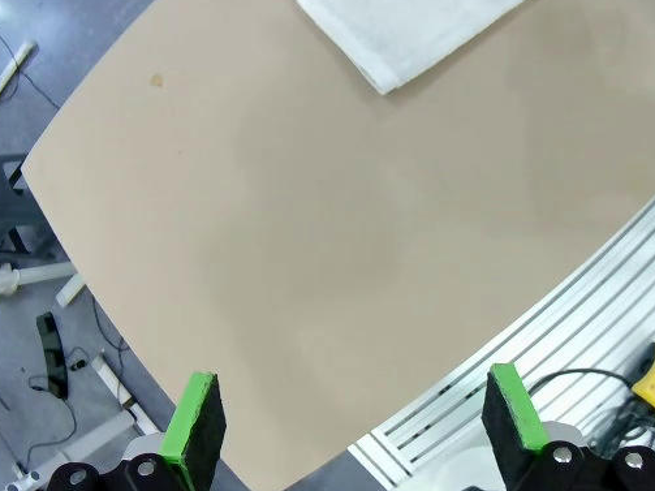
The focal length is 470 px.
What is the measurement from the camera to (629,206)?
44.5cm

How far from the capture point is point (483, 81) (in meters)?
0.472

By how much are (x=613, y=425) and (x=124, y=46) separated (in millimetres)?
869

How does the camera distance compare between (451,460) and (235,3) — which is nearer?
(235,3)

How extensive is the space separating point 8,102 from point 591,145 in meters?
2.167

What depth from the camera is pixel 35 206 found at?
4.531 feet

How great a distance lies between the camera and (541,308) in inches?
23.77

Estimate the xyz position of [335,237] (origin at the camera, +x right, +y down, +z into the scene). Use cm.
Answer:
(0.8, -0.8, 51.6)

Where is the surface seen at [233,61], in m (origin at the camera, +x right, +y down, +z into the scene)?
(-0.113, -0.218, 0.529)

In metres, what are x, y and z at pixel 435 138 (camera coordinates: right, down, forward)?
(0.114, -0.114, 0.487)

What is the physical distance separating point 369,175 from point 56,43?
1.788 m

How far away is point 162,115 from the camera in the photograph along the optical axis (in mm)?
553

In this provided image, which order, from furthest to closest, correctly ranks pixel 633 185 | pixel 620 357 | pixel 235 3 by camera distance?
1. pixel 620 357
2. pixel 235 3
3. pixel 633 185

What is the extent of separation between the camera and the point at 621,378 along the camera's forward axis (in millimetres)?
580

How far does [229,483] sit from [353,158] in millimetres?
1519

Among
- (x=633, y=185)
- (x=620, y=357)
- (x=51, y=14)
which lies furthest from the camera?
(x=51, y=14)

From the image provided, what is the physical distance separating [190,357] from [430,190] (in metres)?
0.349

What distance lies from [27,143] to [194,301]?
64.30 inches

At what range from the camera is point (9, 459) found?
185.6 centimetres

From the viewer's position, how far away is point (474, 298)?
48.8cm

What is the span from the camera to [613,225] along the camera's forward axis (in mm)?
451

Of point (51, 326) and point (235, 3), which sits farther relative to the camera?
point (51, 326)

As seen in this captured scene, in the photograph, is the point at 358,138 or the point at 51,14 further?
the point at 51,14
